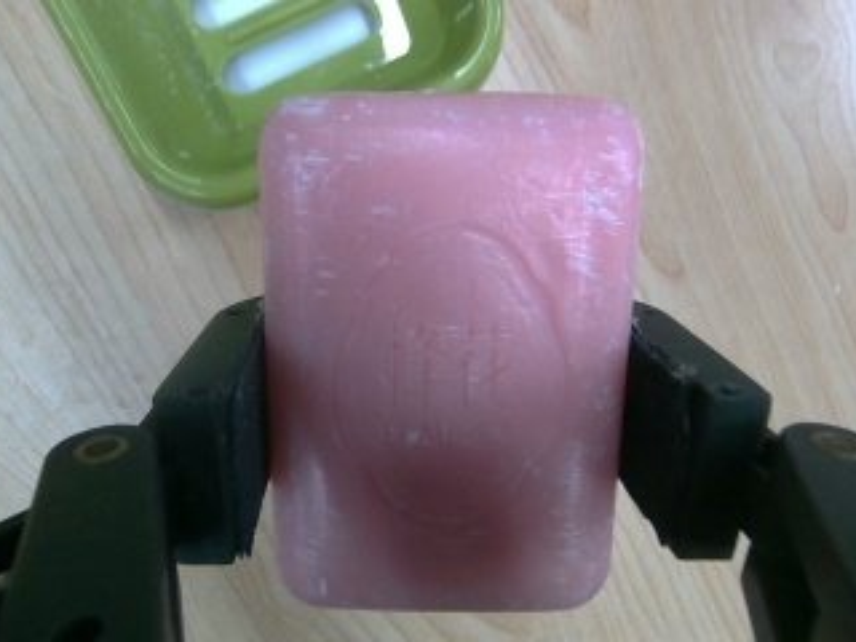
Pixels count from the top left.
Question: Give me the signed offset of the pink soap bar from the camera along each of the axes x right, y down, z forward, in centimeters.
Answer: (0.7, -1.5, 7.3)

